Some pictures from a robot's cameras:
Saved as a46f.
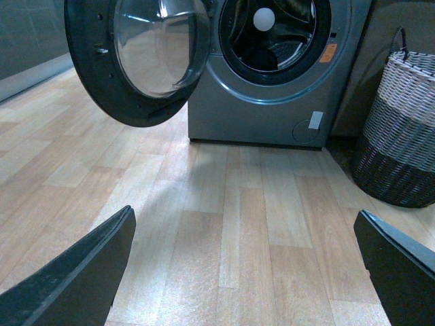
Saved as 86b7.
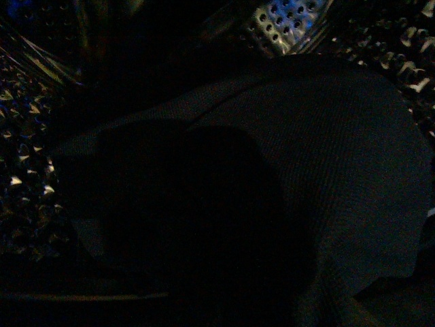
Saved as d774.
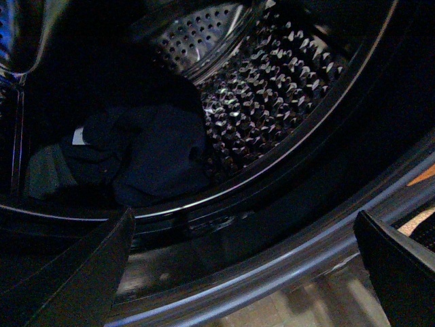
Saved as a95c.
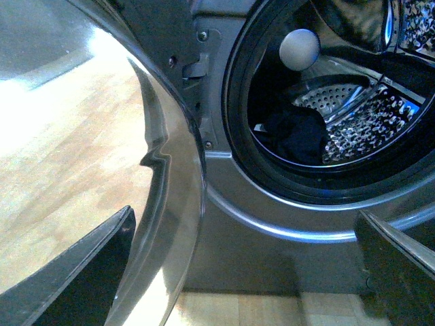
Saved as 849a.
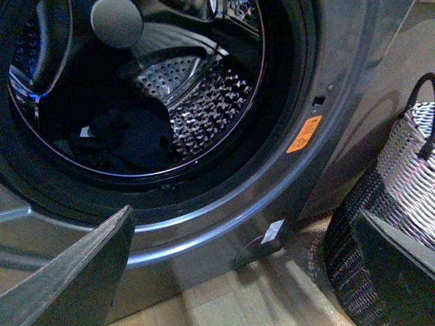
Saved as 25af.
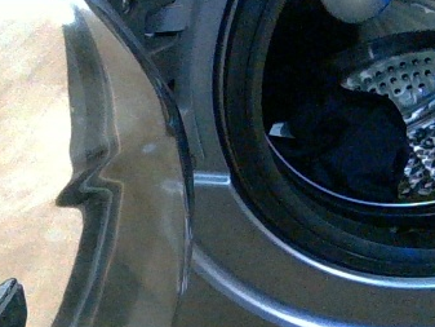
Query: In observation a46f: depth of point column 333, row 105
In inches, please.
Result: 41.1 inches
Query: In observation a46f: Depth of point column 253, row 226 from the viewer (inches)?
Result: 32.5 inches
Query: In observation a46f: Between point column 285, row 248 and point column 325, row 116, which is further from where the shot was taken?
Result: Point column 325, row 116
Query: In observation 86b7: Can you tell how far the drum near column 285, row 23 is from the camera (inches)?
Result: 16.7 inches
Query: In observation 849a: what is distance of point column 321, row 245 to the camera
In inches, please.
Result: 30.1 inches
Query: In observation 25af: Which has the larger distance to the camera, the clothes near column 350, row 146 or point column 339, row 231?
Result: The clothes near column 350, row 146
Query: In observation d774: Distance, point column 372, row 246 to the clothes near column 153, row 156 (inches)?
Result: 9.7 inches
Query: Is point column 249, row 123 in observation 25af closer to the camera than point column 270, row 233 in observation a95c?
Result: Yes
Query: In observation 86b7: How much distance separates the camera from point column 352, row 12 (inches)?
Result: 15.2 inches
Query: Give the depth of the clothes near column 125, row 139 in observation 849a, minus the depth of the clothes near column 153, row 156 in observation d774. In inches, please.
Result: 7.1 inches
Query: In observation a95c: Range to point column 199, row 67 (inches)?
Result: 12.1 inches
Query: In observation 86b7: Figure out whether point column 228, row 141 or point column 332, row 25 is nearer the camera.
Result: Point column 228, row 141
